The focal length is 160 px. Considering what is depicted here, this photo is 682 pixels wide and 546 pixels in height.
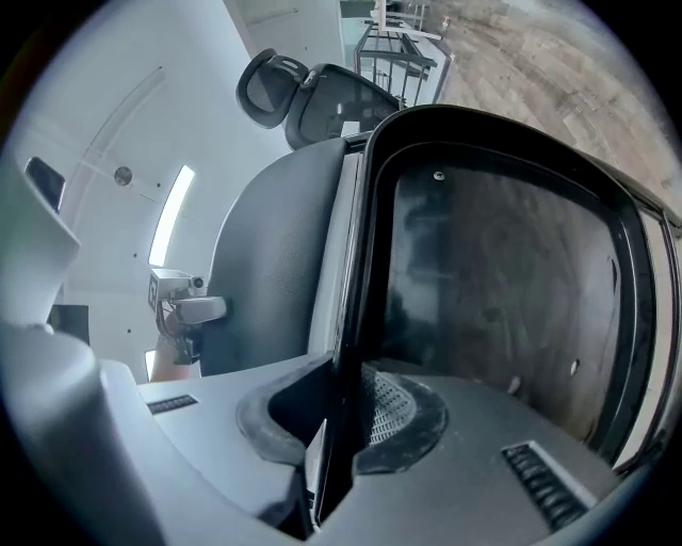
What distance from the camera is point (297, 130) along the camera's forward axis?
13.01 inches
